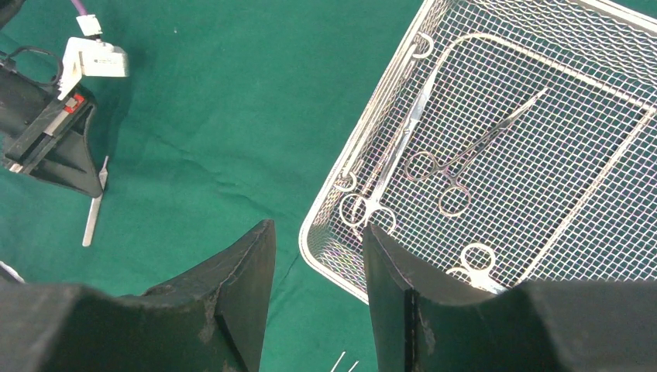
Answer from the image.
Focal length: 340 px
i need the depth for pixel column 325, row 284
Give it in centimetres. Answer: 33.7 centimetres.
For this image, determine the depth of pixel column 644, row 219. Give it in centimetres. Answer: 25.8 centimetres.
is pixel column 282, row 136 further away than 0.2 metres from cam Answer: Yes.
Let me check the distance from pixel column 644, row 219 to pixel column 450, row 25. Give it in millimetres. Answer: 218 millimetres.
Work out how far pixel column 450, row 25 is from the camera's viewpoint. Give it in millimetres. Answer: 281 millimetres.
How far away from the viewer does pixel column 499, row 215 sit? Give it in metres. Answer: 0.286 metres.
